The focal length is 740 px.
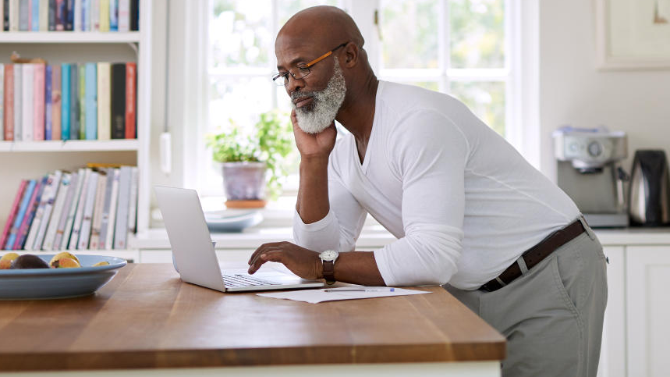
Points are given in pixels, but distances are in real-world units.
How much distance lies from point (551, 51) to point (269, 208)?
1.43 m

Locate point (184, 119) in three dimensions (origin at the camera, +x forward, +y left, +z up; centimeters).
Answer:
(332, 68, 31)

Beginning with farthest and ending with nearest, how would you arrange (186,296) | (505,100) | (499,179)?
(505,100) → (499,179) → (186,296)

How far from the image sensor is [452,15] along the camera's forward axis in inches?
136

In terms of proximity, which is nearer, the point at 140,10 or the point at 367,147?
the point at 367,147

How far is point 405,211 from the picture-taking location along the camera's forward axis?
4.85ft

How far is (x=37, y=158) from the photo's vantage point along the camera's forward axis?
127 inches

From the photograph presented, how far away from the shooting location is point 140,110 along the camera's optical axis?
2.93 metres

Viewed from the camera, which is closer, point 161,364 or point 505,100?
point 161,364

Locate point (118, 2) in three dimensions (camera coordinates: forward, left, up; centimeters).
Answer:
(296, 87, 74)

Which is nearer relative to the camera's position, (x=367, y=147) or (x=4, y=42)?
(x=367, y=147)

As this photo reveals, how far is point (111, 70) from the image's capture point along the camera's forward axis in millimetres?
2953

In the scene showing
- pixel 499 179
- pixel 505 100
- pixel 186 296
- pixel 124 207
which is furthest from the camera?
pixel 505 100

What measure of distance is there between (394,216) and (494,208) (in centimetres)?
26

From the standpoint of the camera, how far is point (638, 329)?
8.98ft

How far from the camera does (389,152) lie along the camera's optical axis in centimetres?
159

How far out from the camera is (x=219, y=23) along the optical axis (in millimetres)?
3439

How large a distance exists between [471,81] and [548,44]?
0.39m

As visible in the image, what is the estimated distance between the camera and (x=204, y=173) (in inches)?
135

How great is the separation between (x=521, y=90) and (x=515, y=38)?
0.25m

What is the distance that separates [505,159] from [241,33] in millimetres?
2080

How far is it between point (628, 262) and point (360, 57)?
5.12 feet

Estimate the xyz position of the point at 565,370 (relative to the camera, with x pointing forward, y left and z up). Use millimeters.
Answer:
(1588, -498, -392)
